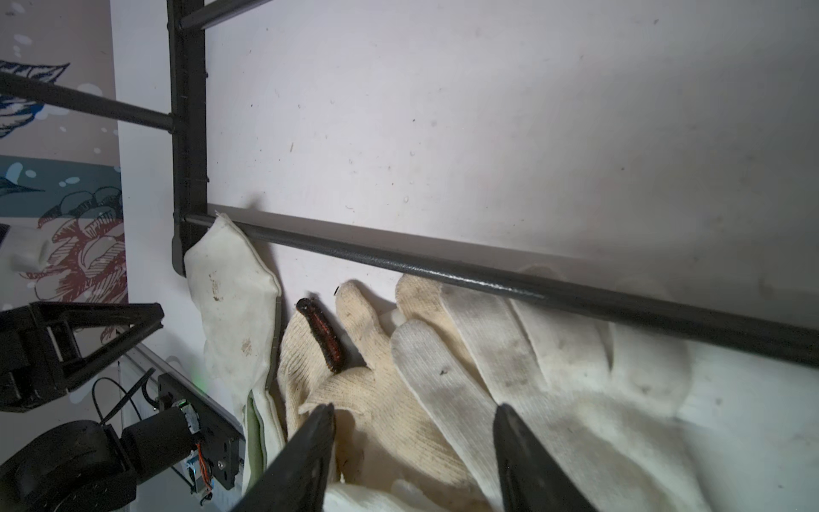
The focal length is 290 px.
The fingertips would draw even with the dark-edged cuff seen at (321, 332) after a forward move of 11.8 cm.
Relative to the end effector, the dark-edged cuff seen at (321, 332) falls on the left.
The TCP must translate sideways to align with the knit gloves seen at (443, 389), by 1.7 cm right.
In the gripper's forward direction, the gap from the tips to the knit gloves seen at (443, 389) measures 4.8 cm.
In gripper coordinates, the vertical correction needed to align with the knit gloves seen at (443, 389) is 4.6 cm down.
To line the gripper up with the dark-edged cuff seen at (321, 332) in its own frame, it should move 7.4 cm left and 6.9 cm down.
